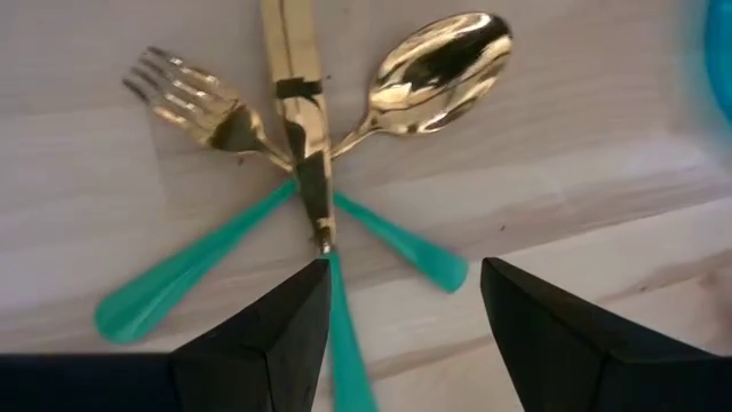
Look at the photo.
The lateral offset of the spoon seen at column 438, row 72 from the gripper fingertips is eighteen millimetres to the right.
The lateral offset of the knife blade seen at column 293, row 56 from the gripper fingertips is forty millimetres to the left.
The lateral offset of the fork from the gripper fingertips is eighty millimetres to the left.
